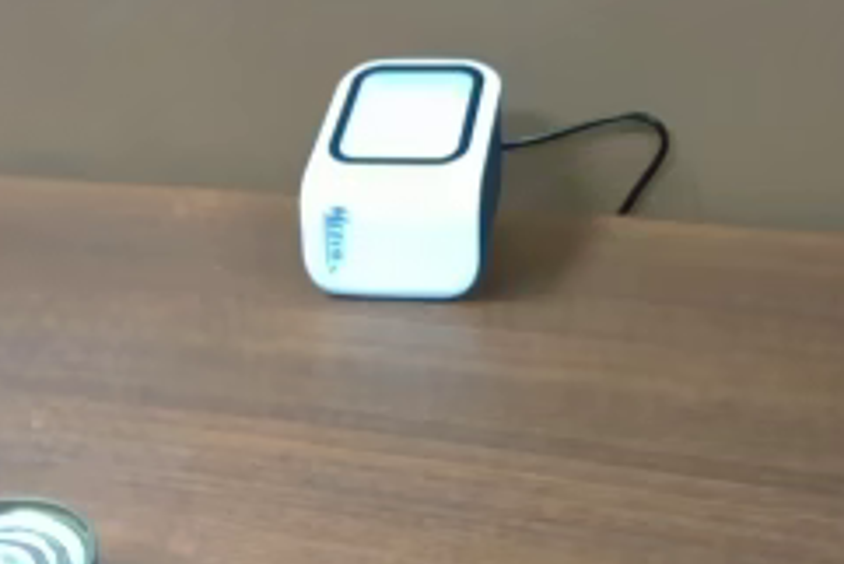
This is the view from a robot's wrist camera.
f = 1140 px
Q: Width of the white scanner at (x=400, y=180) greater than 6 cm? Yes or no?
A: Yes.
